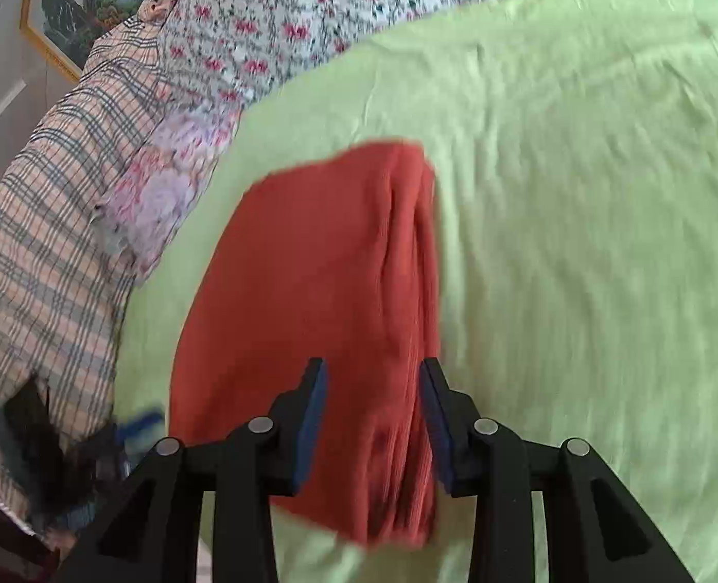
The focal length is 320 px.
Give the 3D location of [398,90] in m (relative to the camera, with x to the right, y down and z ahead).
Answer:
(0.044, -0.237, 0.317)

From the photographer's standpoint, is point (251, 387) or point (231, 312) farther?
point (231, 312)

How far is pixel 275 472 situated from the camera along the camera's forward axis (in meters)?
0.067

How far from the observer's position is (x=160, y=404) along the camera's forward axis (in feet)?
1.042

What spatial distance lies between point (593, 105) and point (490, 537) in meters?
0.273

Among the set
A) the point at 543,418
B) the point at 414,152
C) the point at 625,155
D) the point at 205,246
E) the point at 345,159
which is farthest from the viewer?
the point at 205,246

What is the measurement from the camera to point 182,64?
0.497 metres

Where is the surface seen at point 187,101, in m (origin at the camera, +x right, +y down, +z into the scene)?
(-0.440, -0.473, 0.603)

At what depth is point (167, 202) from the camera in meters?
0.589

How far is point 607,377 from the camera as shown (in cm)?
9.6

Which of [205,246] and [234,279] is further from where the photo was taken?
[205,246]

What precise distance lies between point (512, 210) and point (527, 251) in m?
0.037

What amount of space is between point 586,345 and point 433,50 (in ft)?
1.232

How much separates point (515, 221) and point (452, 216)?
0.165 ft

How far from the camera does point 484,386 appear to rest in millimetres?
137

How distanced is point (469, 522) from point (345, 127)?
39.6 centimetres

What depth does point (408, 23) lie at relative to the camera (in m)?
0.333

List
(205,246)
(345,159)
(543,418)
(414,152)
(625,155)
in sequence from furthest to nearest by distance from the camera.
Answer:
(205,246)
(345,159)
(414,152)
(625,155)
(543,418)

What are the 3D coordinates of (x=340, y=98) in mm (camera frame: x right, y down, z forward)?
(-27, -268, 381)

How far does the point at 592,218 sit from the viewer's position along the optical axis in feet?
0.440

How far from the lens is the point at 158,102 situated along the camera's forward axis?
0.563 m

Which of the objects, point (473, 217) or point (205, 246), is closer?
point (473, 217)

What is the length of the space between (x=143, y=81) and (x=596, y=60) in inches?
34.15
